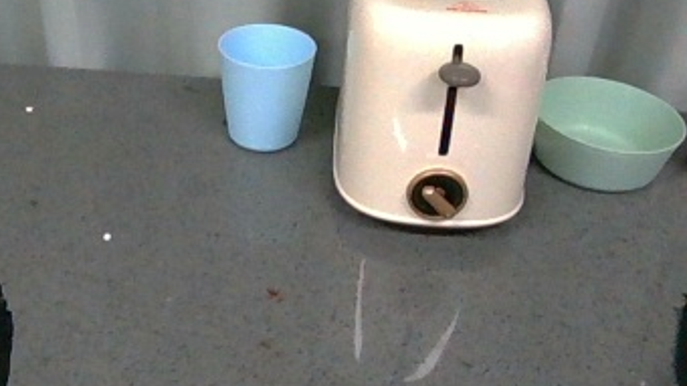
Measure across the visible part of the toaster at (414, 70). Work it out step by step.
True size ≈ 12.8 cm
Endpoints: (343, 63), (544, 84)
Apparent size = √((544 - 343)² + (84 - 63)²) = 202 px
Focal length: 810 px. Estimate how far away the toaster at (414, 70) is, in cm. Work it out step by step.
Depth = focal length · true size / apparent size = 810 · 12.8 / 202 = 51.3 cm
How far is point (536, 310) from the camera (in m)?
0.508
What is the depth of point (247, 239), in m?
0.557
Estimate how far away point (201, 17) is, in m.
0.737
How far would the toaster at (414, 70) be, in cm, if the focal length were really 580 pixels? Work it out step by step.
Depth = focal length · true size / apparent size = 580 · 12.8 / 202 = 36.8 cm
